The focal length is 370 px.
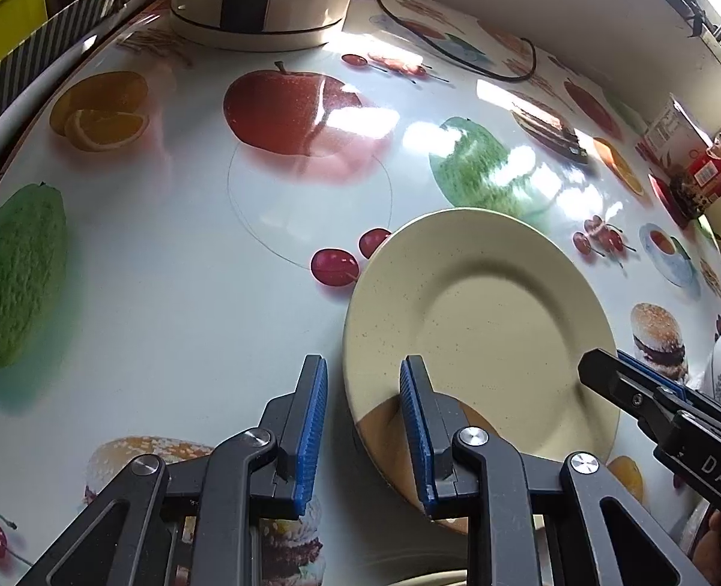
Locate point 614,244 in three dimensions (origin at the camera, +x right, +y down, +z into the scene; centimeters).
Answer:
(19.5, -3.5, 23.3)

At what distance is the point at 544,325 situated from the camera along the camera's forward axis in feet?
0.533

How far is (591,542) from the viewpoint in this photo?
44mm

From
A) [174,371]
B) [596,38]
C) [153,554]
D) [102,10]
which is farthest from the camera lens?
[596,38]

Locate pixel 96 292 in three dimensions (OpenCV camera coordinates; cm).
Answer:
(-10.6, 0.1, 12.2)

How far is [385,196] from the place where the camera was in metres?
0.181

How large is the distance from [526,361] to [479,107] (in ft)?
0.650

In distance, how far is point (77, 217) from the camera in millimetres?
129

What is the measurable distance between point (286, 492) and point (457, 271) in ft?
0.387

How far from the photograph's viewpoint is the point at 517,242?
168mm

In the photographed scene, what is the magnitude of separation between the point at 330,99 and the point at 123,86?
0.433 feet

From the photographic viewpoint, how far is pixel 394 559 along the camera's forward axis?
4.55 inches

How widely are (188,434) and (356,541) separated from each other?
0.073 m

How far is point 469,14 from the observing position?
0.379 m

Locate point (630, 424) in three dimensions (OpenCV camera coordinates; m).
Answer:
(0.165, 0.083, 0.171)

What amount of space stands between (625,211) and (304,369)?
31.0 cm

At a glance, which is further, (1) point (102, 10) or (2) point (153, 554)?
(1) point (102, 10)

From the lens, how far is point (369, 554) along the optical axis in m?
0.115

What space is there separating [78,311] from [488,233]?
0.184m

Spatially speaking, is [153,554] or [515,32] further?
[515,32]

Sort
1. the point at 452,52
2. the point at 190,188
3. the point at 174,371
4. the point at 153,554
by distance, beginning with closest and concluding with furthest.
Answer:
the point at 153,554 → the point at 174,371 → the point at 190,188 → the point at 452,52

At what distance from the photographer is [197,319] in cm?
13.2

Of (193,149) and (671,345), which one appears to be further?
(671,345)
